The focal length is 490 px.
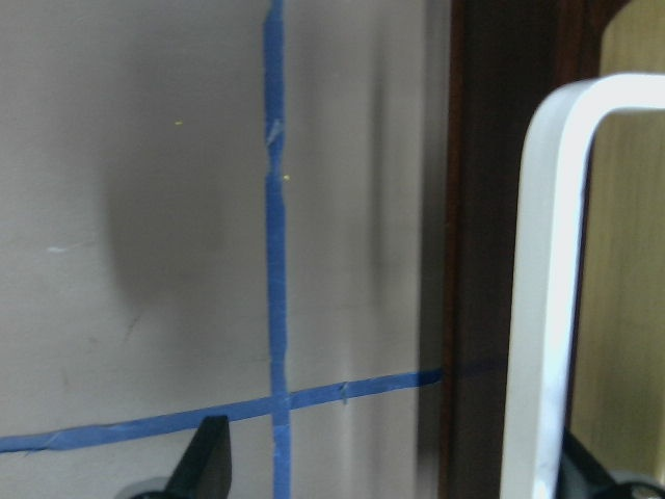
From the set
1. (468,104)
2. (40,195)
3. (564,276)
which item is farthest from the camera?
(468,104)

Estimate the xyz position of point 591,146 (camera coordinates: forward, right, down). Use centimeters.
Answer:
(16.2, 8.4, -3.4)

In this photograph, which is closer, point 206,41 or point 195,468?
point 195,468

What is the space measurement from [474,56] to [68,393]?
26.5cm

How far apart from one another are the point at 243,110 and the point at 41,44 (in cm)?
8.7

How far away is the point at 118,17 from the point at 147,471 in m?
0.223

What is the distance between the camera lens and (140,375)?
24.5 cm

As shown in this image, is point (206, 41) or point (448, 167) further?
point (448, 167)

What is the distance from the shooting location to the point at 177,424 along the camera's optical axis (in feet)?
0.843

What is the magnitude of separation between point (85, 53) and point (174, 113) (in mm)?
42

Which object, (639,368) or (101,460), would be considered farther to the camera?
(101,460)

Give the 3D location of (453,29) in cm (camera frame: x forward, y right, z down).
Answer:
(26.2, 6.1, -11.8)

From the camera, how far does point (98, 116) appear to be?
0.214m

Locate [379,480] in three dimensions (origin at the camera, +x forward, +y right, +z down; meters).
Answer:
(0.312, 0.025, 0.149)

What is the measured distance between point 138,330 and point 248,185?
0.090 m

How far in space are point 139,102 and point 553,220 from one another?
181 mm

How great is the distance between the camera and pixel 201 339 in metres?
0.252

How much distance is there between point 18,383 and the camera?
0.226 m

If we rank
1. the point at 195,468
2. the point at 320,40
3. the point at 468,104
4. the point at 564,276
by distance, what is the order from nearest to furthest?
the point at 195,468 → the point at 564,276 → the point at 320,40 → the point at 468,104

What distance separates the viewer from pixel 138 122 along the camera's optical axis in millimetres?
220

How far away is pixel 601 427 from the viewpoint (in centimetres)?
16.8

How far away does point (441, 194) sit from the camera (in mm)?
285

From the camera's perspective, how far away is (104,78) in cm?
21.1
